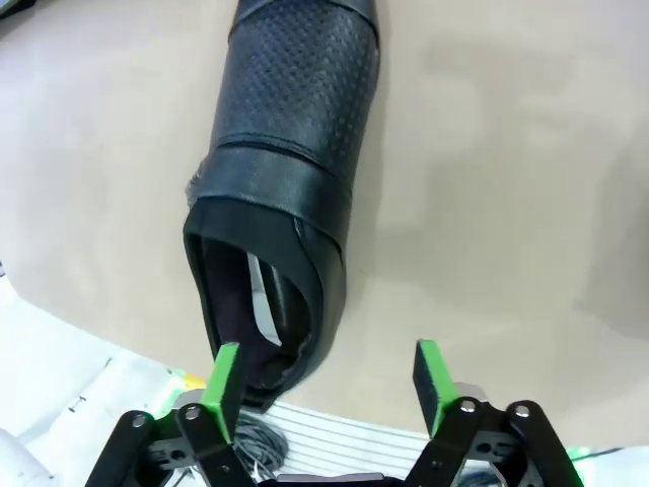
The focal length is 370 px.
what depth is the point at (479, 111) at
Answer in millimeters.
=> 178
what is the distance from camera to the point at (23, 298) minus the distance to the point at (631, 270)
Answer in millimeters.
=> 275
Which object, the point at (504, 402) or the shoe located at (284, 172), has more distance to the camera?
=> point at (504, 402)
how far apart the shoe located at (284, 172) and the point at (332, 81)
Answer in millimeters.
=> 47
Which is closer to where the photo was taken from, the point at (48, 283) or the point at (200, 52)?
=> point at (200, 52)
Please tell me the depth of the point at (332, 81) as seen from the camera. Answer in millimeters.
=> 147
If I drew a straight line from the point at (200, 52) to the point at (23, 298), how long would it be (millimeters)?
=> 520
